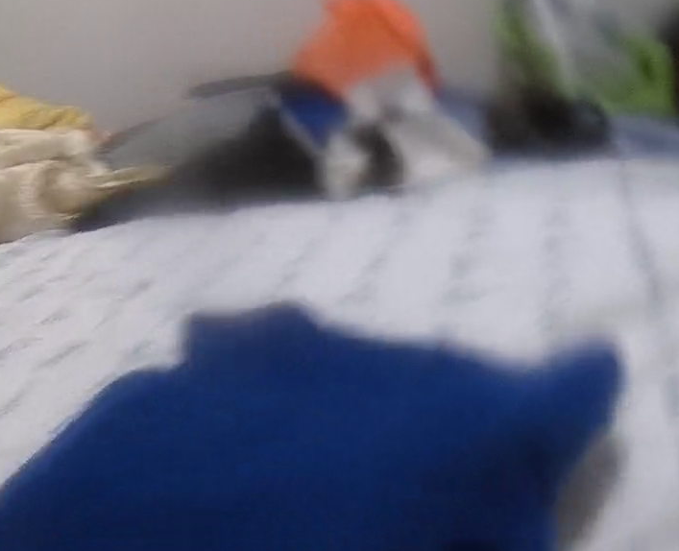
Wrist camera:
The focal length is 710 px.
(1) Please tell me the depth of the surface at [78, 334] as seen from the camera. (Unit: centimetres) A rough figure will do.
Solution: 51cm
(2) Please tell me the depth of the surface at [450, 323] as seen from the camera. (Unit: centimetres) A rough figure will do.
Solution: 42cm
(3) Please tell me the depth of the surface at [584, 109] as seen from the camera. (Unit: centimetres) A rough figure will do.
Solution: 98cm
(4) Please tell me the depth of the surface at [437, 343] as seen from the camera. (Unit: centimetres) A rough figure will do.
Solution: 40cm
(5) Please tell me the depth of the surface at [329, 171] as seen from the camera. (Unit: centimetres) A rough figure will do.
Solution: 85cm
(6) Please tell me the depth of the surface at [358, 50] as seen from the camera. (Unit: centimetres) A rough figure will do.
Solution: 154cm
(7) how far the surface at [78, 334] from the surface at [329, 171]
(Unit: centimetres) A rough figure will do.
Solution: 42cm
